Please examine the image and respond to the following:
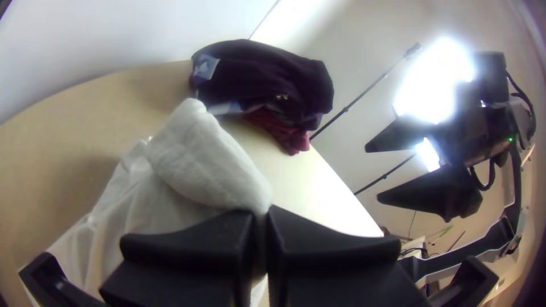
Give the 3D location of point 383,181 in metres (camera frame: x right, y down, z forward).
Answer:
(1.012, 0.193, 1.360)

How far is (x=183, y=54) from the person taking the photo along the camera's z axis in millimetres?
537

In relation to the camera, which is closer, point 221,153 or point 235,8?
point 221,153

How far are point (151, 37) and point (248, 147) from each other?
0.383 metres

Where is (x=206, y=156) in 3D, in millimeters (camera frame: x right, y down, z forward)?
(-29, -1, 106)

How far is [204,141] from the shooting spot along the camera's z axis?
108mm

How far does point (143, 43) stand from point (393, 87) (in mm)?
1467

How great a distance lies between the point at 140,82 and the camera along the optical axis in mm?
287

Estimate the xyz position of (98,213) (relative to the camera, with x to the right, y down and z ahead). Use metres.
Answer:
(-0.160, 0.056, 0.141)

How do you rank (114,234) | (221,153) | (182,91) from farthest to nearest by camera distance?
1. (182,91)
2. (114,234)
3. (221,153)

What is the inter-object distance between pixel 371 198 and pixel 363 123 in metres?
0.704

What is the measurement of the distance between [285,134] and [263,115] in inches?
2.54

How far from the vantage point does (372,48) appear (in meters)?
1.204

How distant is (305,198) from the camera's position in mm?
378

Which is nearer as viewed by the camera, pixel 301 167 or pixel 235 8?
pixel 301 167

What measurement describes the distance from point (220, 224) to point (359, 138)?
1542 mm

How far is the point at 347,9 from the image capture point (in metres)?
1.157

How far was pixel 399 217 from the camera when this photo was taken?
5.312 ft

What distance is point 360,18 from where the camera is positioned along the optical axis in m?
1.139

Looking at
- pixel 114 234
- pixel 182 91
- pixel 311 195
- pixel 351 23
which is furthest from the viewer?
pixel 351 23

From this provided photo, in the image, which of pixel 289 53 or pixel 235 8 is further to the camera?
pixel 235 8

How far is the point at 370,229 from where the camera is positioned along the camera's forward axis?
0.476 meters

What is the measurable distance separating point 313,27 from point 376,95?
66.7 cm
